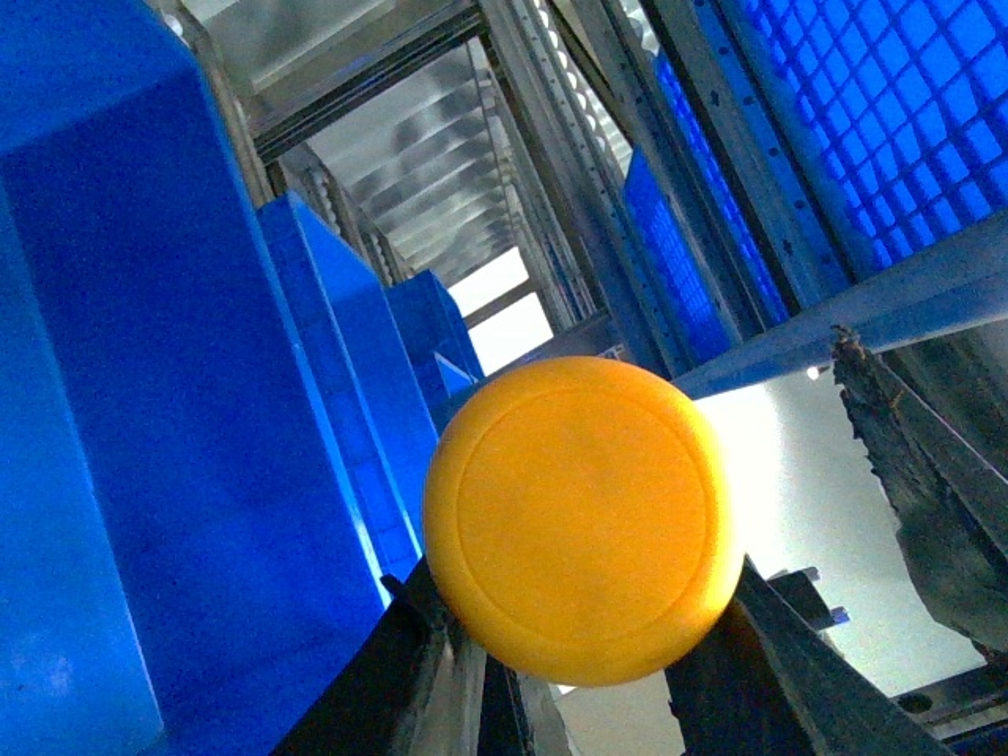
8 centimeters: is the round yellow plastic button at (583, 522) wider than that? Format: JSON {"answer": false}
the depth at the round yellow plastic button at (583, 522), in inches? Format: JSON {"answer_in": 2.7}
